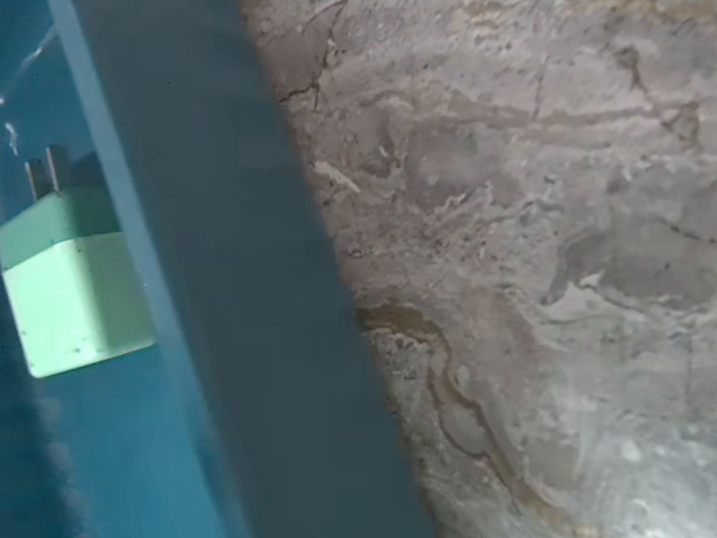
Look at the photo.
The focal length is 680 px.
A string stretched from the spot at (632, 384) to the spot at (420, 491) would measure 5 centimeters.
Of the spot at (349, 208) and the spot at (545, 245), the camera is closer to the spot at (545, 245).
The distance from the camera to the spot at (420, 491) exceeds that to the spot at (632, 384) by 2 centimeters.
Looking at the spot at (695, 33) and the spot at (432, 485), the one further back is the spot at (432, 485).
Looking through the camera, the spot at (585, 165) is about 13 centimeters away.
